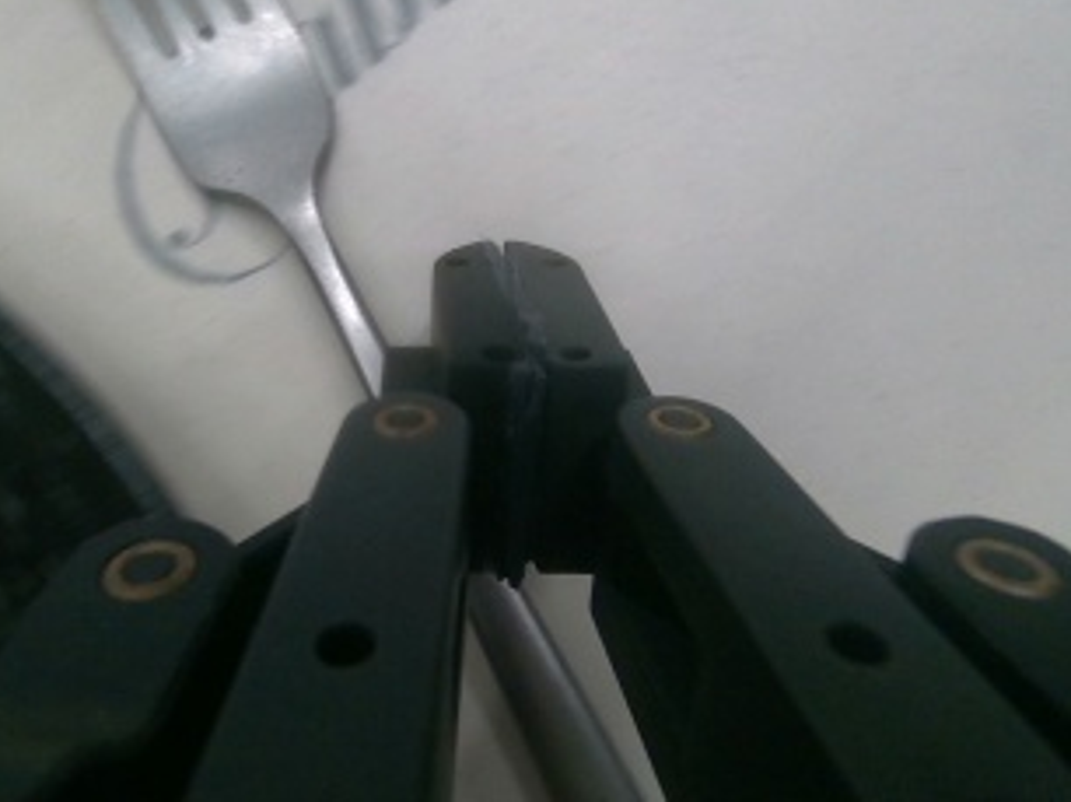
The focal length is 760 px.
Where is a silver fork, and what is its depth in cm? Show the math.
Pixel: (208, 40)
Edges: (212, 187), (331, 128)
Apparent size = √((331 - 212)² + (187 - 128)²) = 133 px
Physical size ≈ 1.9 cm
Distance = focal length × physical size / apparent size = 760 × 1.9 / 133 = 10.9 cm
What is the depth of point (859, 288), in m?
0.112
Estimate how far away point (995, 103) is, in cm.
11.4
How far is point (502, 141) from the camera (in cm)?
11.0
